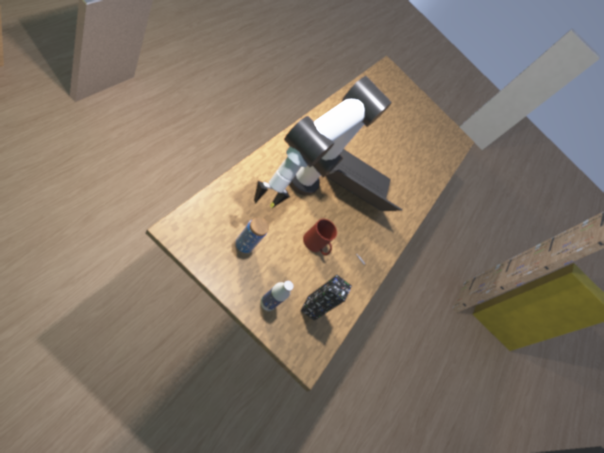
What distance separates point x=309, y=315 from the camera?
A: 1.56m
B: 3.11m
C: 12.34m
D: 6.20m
A

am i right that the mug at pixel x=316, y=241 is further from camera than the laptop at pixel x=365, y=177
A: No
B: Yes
A

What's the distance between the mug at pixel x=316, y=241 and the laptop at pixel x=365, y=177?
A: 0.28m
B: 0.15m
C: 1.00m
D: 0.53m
D

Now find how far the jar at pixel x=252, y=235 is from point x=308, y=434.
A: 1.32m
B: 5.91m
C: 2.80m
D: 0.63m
A

